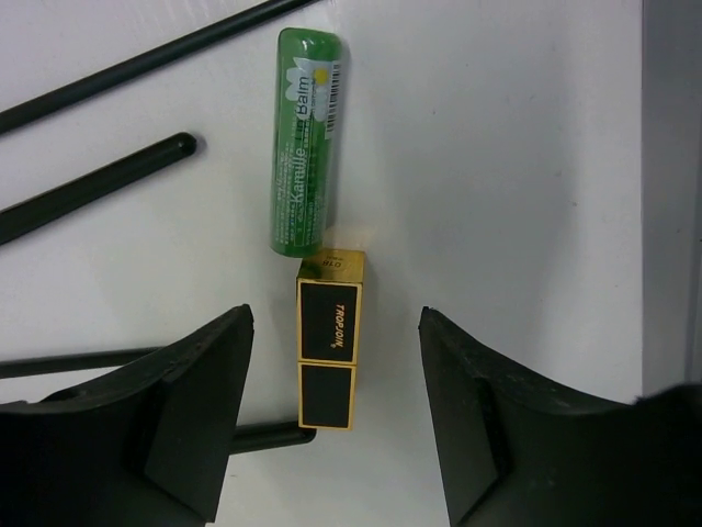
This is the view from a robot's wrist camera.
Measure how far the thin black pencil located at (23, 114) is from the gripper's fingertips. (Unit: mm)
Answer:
124 mm.
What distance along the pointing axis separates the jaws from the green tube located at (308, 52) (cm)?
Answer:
3.7 cm.
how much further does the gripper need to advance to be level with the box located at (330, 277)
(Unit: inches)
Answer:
0.4 in.
